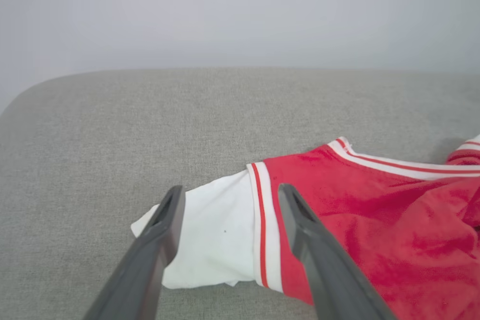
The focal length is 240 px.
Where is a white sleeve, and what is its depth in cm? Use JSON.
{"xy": [214, 258], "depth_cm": 18.3}
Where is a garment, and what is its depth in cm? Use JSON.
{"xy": [434, 224], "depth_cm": 16.4}
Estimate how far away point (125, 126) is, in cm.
27.4
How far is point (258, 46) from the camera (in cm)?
45.5
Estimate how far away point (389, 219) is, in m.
0.192
